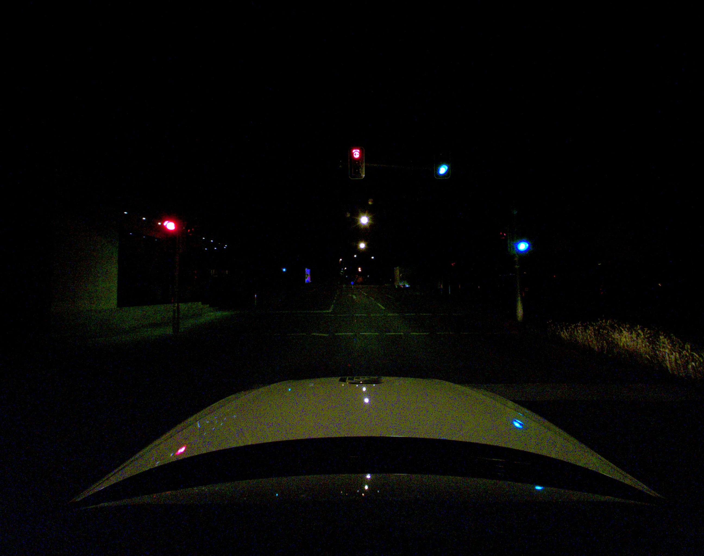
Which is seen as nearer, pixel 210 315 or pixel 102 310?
pixel 102 310

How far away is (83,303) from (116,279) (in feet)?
3.40

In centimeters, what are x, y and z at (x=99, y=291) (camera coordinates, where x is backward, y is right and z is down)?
(-682, -668, 38)

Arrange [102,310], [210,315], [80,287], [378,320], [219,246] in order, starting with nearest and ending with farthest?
[80,287]
[102,310]
[378,320]
[210,315]
[219,246]

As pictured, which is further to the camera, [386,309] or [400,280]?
[400,280]

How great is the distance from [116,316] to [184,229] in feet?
9.73

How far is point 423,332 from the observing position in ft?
24.5

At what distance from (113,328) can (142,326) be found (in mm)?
987

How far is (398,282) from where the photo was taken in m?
32.7

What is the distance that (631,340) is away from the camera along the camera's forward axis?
509 centimetres

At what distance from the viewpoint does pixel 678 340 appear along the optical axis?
466cm

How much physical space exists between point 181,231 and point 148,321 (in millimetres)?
3094

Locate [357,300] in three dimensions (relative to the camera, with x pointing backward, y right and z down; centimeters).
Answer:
(-1837, 6, 168)

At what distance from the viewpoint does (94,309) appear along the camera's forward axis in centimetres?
672

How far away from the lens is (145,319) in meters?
8.22

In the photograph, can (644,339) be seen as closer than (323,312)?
Yes

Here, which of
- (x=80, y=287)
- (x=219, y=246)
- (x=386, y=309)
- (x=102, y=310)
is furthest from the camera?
(x=386, y=309)

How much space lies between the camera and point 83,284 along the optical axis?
645 centimetres

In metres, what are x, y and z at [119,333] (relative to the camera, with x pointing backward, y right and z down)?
(-7.18, -6.49, 1.54)

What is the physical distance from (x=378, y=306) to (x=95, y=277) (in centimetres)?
1114

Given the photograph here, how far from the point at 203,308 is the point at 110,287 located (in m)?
4.29

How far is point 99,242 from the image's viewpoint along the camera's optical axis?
270 inches

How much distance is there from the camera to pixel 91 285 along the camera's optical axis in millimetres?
6655
